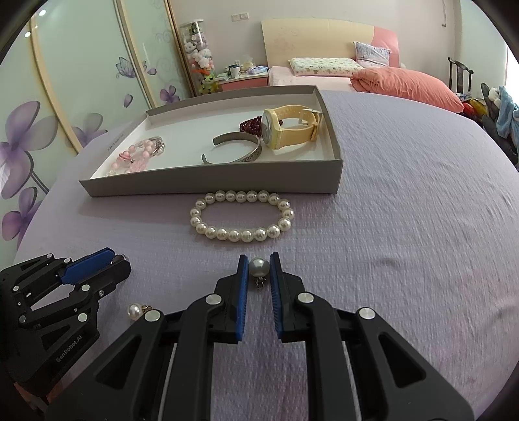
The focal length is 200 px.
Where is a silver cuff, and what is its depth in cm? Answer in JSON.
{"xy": [237, 147], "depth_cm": 22.2}
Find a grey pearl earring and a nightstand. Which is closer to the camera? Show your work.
Grey pearl earring: at (259, 267), depth ≈ 12.0 cm
Nightstand: at (243, 80), depth ≈ 157.6 cm
Depths: 12.0 < 157.6
Closer to the camera: grey pearl earring
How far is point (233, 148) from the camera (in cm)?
22.2
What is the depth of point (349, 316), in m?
0.066
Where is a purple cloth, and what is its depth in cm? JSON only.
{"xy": [404, 210], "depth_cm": 13.8}
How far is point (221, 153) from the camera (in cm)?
21.9
